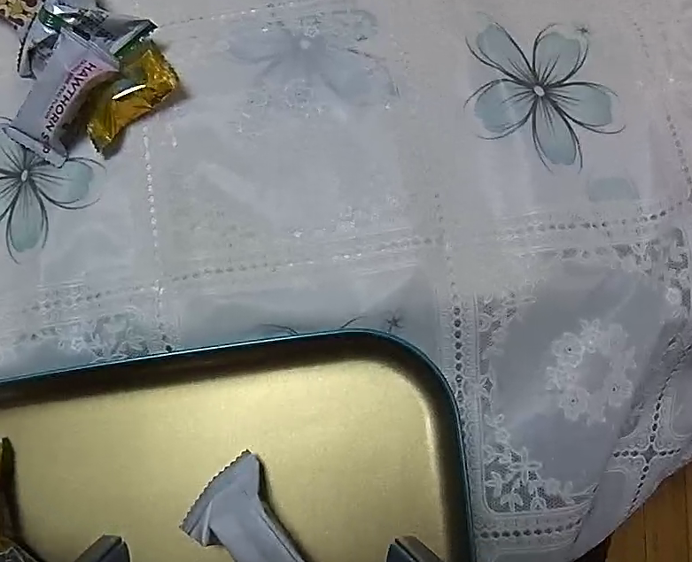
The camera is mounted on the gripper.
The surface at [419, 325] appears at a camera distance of 28.0cm.
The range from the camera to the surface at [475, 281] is 28.3cm.
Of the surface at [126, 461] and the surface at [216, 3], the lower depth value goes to the surface at [126, 461].
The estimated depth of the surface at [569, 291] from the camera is 28.2cm.
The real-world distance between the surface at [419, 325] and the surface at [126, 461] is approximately 13.8cm.
